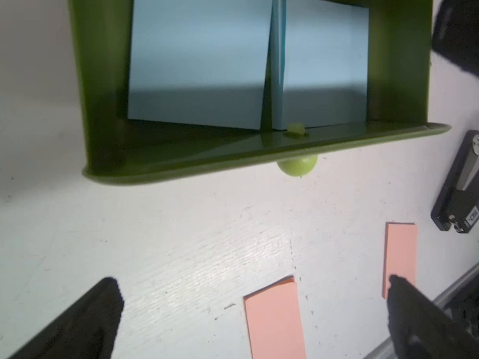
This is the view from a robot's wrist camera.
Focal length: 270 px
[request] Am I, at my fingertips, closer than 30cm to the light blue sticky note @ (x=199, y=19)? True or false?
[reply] True.
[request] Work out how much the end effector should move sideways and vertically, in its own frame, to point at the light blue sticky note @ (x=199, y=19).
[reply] 3.3cm to the left and 7.8cm up.
